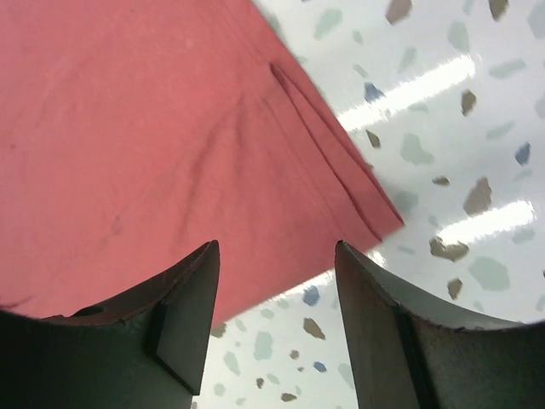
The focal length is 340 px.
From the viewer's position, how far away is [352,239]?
222mm

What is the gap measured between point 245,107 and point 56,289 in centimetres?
27.5

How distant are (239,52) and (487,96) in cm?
15.4

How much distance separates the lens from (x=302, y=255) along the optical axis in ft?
0.776

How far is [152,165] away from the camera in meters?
0.267

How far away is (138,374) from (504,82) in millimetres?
211

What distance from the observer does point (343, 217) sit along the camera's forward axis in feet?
0.727

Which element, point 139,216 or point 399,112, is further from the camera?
point 139,216

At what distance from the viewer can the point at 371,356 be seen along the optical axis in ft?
0.297

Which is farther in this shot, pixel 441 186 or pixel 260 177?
pixel 260 177

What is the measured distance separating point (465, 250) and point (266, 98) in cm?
15.8

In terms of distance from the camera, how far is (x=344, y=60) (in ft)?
0.666

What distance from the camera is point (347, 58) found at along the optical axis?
202 mm

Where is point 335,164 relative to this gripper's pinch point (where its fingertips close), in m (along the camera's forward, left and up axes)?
(0.068, -0.037, 0.047)

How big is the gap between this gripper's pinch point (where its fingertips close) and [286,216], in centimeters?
8.7

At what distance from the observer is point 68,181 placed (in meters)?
0.303

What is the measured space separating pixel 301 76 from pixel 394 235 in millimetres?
118

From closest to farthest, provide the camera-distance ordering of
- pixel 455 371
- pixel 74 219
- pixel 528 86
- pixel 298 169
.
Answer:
pixel 455 371
pixel 528 86
pixel 298 169
pixel 74 219

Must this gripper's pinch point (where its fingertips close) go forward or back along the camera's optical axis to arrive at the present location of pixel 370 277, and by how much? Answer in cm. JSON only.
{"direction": "back", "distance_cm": 4.9}

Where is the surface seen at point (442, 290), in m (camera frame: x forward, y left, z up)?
(0.208, -0.102, -0.050)

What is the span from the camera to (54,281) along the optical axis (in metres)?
0.336

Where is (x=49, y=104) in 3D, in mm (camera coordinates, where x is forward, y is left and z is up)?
(293, 203, 93)

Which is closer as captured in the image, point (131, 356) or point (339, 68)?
point (131, 356)

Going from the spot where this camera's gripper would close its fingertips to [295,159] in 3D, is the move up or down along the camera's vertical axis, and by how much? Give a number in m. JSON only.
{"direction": "up", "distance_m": 0.051}

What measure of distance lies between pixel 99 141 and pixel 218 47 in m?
0.134

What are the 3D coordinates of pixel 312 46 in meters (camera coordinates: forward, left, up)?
(0.208, -0.021, 0.102)

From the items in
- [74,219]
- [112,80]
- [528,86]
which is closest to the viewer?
[528,86]
